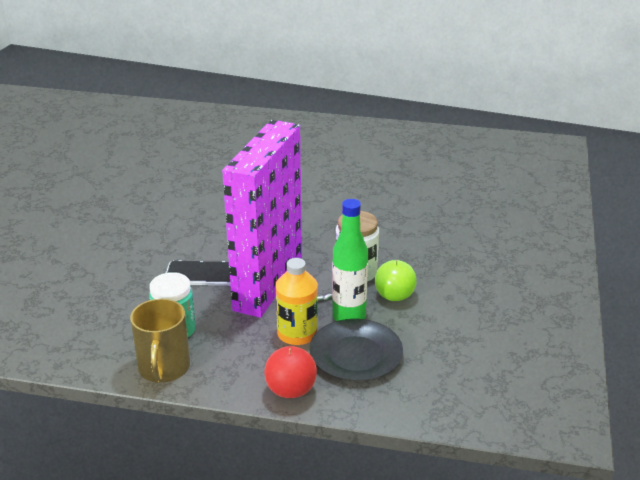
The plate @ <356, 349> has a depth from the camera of 1.51m.
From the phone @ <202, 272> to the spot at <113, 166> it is 0.49m.
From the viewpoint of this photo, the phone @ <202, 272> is 1.69m away.
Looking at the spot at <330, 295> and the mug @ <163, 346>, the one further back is the spot at <330, 295>.
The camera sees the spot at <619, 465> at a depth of 2.20m.
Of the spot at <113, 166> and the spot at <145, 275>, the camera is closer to the spot at <145, 275>.
